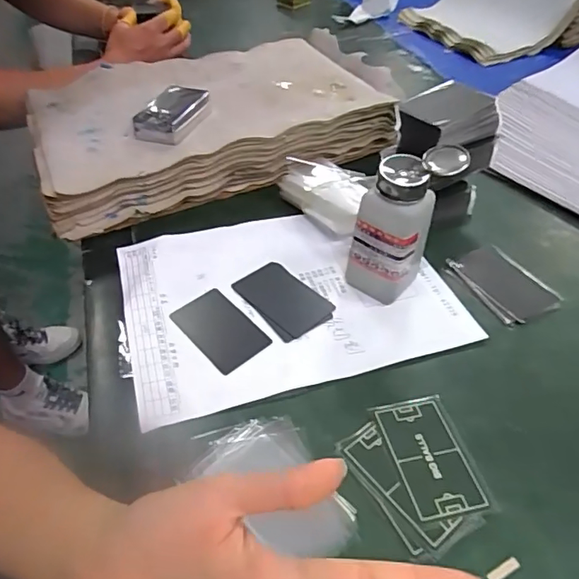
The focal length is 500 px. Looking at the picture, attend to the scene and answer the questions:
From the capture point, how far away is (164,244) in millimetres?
509

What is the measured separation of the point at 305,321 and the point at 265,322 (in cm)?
3.6

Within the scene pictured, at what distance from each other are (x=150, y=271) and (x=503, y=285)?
0.34 metres

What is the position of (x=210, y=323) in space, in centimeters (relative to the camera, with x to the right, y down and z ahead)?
(-7.2, 3.0, 45.0)

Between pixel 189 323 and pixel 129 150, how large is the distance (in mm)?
213

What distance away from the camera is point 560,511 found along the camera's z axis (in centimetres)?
35.1

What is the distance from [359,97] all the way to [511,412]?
0.40m

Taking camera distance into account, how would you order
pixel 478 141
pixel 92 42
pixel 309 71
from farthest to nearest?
pixel 92 42
pixel 309 71
pixel 478 141

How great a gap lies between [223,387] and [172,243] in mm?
178

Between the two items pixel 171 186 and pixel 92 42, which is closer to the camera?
pixel 171 186

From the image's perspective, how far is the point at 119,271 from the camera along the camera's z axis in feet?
1.63

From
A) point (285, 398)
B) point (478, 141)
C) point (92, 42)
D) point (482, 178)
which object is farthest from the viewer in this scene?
point (92, 42)

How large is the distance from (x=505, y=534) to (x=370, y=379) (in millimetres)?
132

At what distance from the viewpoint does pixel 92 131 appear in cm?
55.1

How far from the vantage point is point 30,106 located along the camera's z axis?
0.60 m

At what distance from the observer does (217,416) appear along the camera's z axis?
386 mm

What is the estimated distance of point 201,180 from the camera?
54.4cm

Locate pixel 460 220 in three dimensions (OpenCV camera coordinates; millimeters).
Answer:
(187, -77, 567)

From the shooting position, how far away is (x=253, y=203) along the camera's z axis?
1.939 feet

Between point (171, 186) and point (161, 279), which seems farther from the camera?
point (171, 186)

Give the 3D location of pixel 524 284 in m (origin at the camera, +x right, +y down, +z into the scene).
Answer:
(0.218, -0.006, 0.488)

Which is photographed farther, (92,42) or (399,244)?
(92,42)

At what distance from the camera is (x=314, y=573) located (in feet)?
0.71
